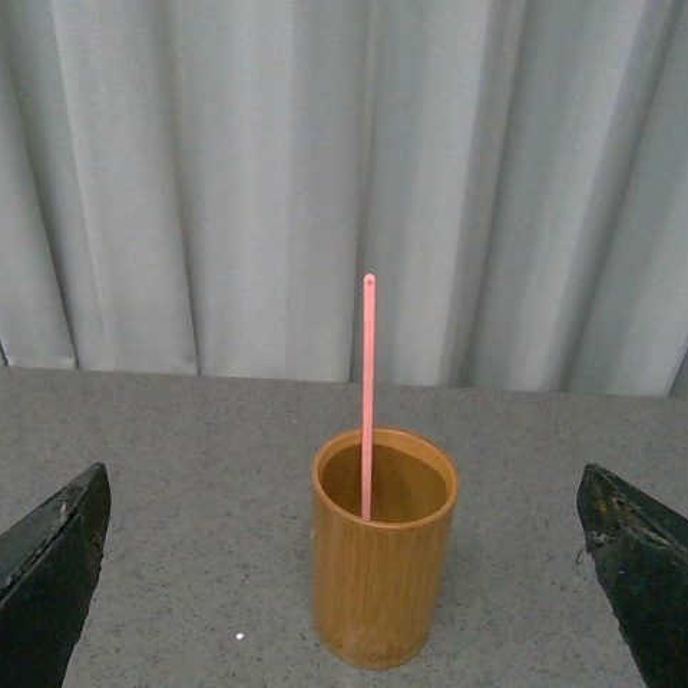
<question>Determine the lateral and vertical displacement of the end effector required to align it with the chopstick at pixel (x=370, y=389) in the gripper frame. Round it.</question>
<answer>4 centimeters right / 13 centimeters down</answer>
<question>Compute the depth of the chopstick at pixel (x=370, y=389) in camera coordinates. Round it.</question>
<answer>35 centimeters</answer>
